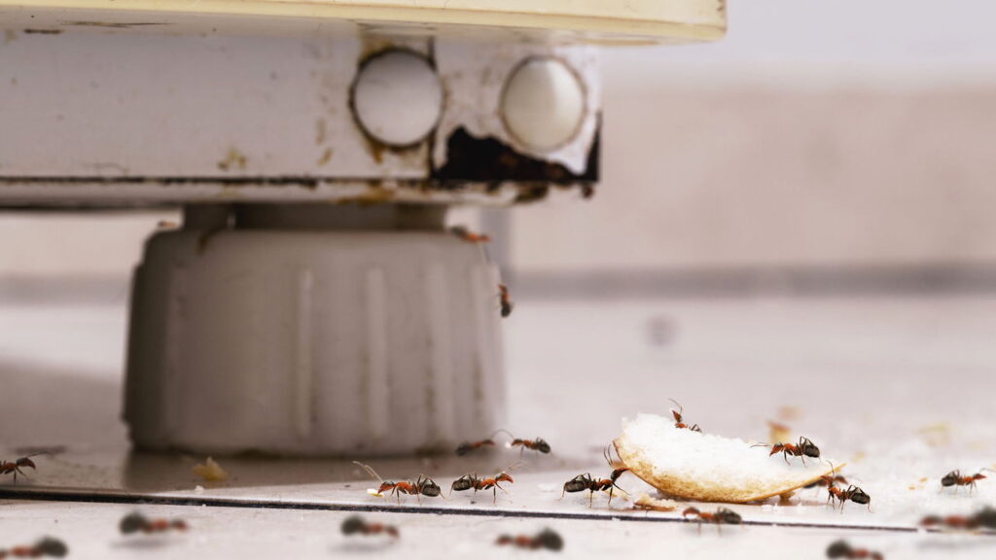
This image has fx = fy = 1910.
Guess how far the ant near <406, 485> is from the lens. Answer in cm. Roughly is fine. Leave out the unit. 18
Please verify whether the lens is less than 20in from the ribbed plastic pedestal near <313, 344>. yes
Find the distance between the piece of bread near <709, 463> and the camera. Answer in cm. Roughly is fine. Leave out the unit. 18
